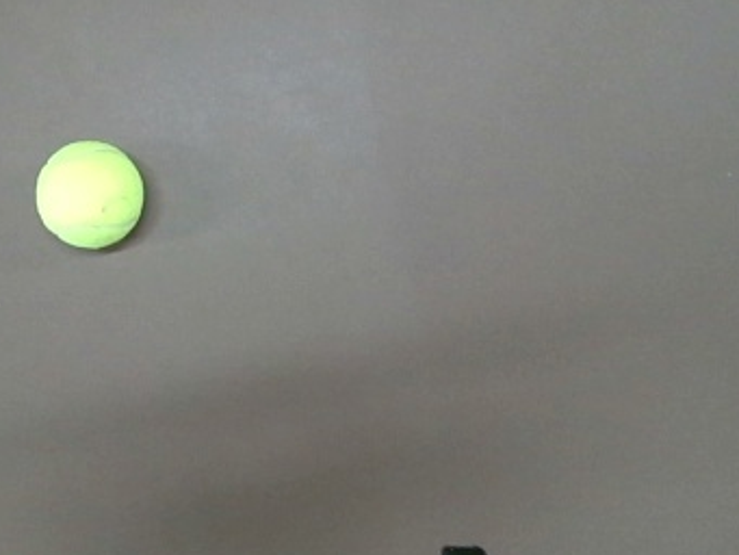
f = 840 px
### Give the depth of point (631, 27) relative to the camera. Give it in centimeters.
59.6 cm

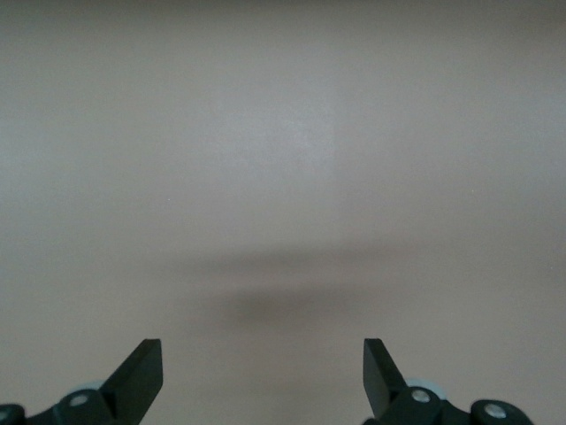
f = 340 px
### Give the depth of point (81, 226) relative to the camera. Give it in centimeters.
54.9 cm

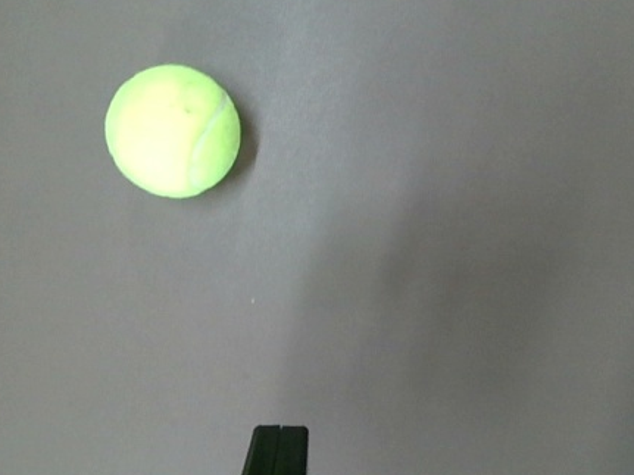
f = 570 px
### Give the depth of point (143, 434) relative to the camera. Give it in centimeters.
35.8 cm

